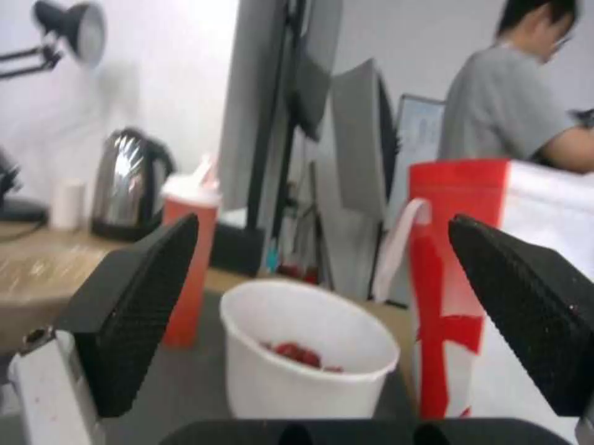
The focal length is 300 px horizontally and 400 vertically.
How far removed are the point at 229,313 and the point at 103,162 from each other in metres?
0.65

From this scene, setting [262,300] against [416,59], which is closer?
[262,300]

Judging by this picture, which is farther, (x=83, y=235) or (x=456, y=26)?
(x=456, y=26)

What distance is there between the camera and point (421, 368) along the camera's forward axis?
39.6cm

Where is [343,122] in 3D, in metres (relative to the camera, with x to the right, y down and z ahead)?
(0.292, -0.486, 1.957)

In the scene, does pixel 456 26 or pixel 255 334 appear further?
pixel 456 26

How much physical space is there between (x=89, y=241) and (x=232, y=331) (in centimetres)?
64.6

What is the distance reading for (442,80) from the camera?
2734mm

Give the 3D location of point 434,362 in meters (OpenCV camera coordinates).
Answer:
(0.167, 0.130, 0.368)

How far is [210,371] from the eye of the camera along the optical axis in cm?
42.6

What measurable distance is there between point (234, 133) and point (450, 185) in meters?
0.76

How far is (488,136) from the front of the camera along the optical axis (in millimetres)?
1032

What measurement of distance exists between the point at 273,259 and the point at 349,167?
0.98 m

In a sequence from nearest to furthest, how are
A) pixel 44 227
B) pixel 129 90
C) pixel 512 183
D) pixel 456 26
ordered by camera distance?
pixel 512 183 < pixel 44 227 < pixel 129 90 < pixel 456 26

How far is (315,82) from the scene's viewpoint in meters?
1.12

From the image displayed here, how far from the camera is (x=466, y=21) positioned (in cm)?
268.4

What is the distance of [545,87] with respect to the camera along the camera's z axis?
92.6 cm

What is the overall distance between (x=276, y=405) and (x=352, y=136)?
1.73m

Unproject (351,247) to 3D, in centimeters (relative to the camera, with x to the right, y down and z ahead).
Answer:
(57.7, 20.8, 324.3)

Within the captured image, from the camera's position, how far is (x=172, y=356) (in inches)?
17.02

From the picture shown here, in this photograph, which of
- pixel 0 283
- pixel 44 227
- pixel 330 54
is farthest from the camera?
pixel 330 54

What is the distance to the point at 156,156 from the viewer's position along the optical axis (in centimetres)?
85.4

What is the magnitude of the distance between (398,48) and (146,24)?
2.45 meters
